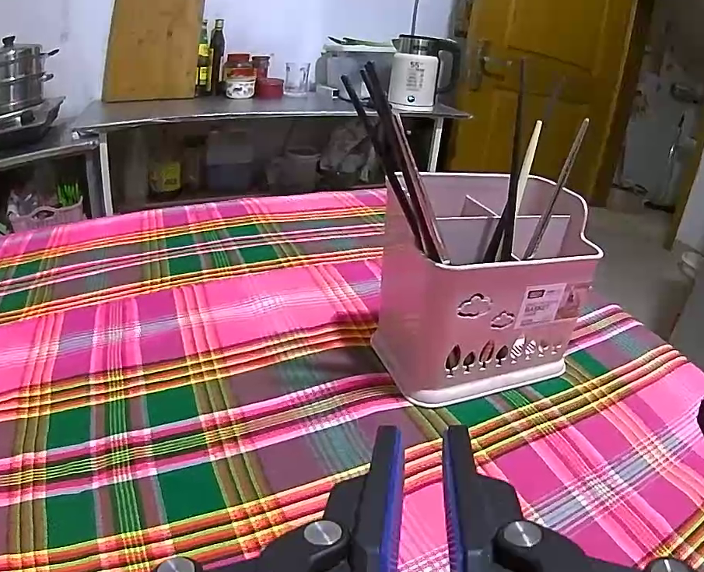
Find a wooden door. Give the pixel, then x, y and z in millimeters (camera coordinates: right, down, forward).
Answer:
(550, 5), at (686, -1062, 1446)

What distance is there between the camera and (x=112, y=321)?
391 millimetres

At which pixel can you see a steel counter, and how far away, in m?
(246, 110), 1.250 m

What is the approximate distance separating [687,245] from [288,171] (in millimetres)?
2590

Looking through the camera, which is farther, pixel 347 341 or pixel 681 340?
pixel 681 340

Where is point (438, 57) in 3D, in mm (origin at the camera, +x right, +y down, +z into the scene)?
(242, -706, 1339)

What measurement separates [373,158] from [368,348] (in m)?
1.476

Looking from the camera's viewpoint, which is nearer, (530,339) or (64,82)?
(530,339)

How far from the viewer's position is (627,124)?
10.246 feet

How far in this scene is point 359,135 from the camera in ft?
5.503

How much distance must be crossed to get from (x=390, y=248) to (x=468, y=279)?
0.075 metres

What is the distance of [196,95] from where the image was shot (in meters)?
1.466

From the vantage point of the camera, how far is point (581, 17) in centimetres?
151.7

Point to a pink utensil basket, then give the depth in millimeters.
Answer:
(481, 309), 303 millimeters

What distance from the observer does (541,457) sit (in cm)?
28.6

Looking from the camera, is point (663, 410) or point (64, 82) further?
point (64, 82)

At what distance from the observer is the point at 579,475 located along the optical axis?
0.273m

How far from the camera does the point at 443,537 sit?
0.234 metres

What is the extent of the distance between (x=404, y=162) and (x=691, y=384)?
33.6 centimetres

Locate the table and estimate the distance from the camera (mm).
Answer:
(83, 394), 310 mm

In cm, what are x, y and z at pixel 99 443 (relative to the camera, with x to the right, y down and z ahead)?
(-17.2, 9.9, 27.4)
